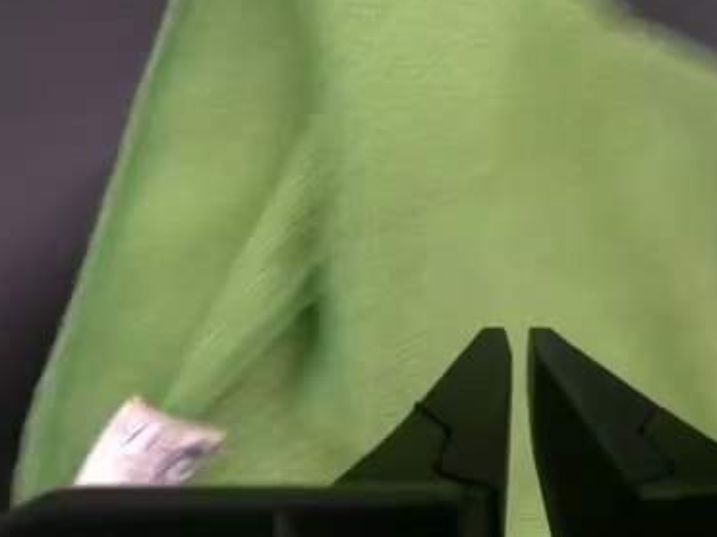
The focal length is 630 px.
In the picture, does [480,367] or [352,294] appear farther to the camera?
[352,294]

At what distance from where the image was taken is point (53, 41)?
133 millimetres

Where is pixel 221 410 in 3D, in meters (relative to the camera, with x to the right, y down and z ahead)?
(-0.027, 0.029, 0.134)

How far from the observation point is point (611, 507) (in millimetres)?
61

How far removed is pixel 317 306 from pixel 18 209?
0.060 m

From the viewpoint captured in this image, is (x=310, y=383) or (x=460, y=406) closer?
(x=460, y=406)

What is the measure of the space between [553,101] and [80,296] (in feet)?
0.410

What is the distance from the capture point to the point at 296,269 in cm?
14.1

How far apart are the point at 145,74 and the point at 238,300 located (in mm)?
51

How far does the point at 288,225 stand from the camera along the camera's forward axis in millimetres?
141

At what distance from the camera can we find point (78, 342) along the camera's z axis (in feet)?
0.421

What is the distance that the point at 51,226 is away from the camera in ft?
0.433

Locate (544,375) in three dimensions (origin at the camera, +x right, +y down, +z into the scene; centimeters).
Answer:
(2.6, 1.5, 8.5)

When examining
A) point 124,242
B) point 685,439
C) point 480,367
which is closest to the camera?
point 685,439

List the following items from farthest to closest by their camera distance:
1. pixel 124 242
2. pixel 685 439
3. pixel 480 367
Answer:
pixel 124 242
pixel 480 367
pixel 685 439

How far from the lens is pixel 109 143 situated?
0.444 feet

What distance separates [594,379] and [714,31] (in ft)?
0.606

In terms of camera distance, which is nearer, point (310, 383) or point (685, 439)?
point (685, 439)

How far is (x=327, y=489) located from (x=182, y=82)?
12.1 cm

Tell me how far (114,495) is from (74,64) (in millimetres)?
117

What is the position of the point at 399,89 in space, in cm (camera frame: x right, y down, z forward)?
(1.0, -4.4, 15.2)

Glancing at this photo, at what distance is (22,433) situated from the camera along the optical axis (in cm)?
13.0

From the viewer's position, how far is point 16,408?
13.0 centimetres
